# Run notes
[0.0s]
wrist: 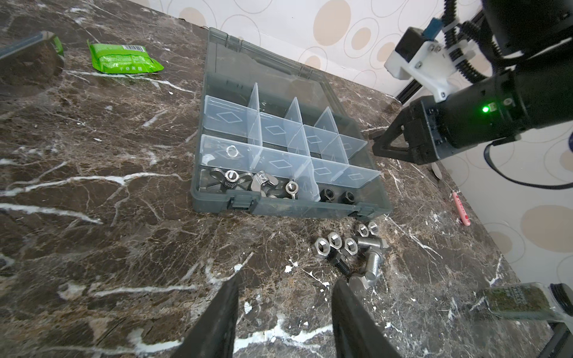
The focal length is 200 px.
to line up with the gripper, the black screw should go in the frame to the left.
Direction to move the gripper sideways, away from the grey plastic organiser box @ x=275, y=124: right.
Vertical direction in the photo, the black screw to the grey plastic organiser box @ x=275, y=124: up.
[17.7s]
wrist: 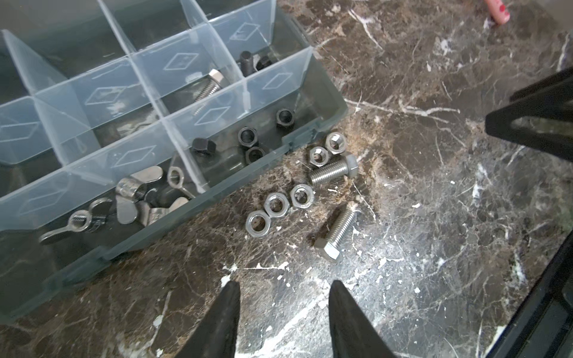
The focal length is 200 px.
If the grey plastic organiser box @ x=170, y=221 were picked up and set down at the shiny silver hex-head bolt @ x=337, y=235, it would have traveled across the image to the right.
